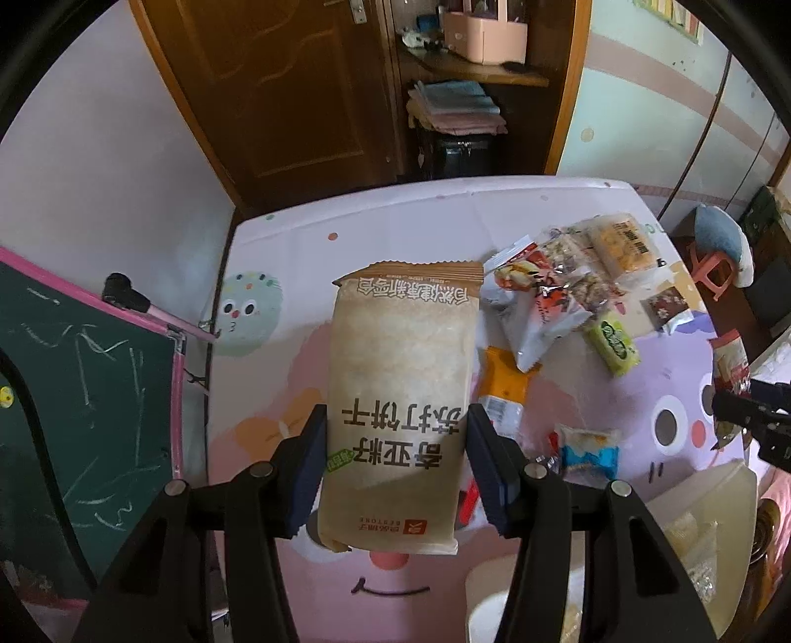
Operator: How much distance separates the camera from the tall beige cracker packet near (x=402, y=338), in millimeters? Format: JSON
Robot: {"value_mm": 113}
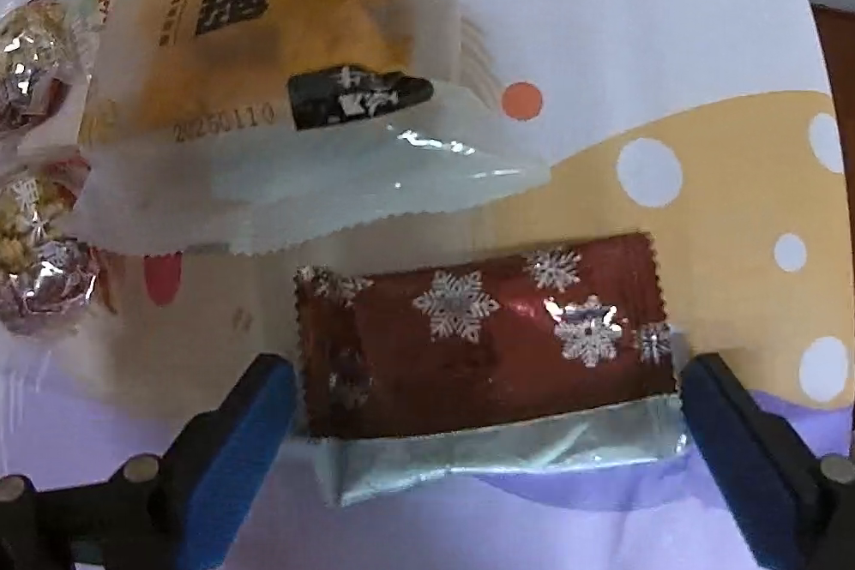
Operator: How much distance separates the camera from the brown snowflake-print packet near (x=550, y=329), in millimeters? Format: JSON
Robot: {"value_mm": 108}
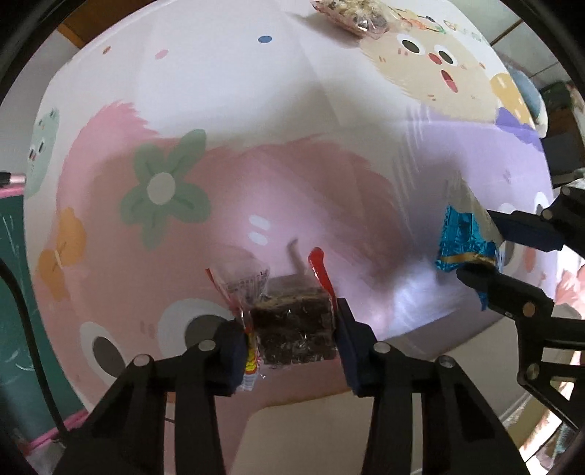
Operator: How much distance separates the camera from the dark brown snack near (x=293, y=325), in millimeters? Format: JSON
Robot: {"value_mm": 105}
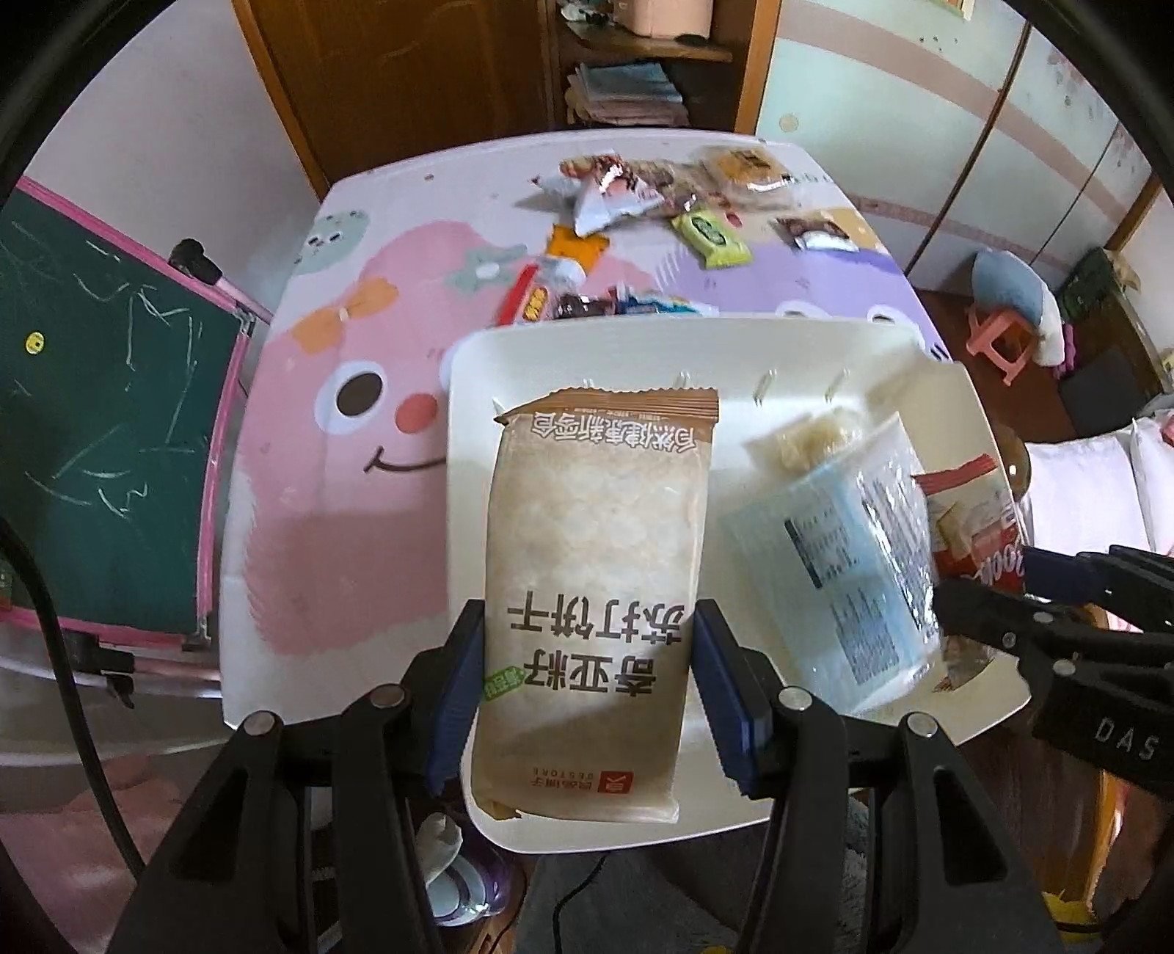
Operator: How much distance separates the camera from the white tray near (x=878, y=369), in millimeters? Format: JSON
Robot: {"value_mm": 262}
